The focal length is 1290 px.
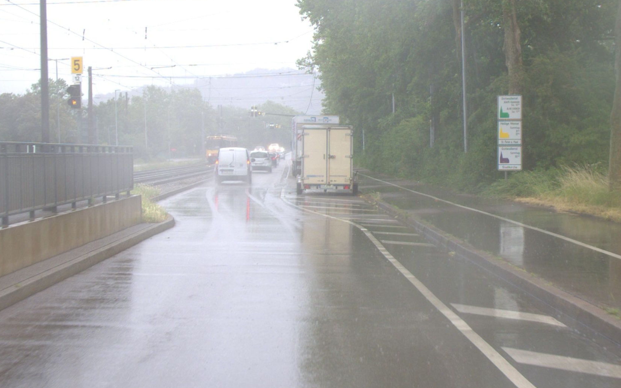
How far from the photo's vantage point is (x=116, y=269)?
1668 centimetres

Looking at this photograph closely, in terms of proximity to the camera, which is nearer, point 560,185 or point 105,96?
point 105,96

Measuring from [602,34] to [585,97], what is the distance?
6145 mm

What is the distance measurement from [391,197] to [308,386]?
32.8m

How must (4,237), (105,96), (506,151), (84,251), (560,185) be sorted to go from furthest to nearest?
1. (506,151)
2. (560,185)
3. (105,96)
4. (84,251)
5. (4,237)

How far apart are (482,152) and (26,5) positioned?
19856mm

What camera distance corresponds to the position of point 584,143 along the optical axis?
38.5 meters

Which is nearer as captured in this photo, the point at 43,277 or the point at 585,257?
the point at 43,277

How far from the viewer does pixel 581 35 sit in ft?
153

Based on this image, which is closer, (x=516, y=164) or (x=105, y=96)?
(x=105, y=96)

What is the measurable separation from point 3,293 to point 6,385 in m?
4.39

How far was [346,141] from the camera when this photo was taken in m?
48.0

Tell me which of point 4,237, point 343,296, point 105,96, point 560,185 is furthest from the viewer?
point 343,296

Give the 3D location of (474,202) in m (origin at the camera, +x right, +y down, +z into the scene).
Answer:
(4.97, 0.26, 39.33)

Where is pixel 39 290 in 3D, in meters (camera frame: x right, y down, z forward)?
(-2.83, 1.00, 13.49)

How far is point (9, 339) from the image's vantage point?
10406 mm

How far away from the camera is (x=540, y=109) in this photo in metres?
39.1

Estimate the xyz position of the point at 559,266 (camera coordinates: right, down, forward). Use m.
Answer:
(7.50, 2.15, 39.04)

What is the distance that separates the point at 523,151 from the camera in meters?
39.1

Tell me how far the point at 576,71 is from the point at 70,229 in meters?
24.7

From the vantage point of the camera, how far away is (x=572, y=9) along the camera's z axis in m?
45.1

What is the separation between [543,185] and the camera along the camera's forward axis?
1446 inches

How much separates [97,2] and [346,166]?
20.3 meters
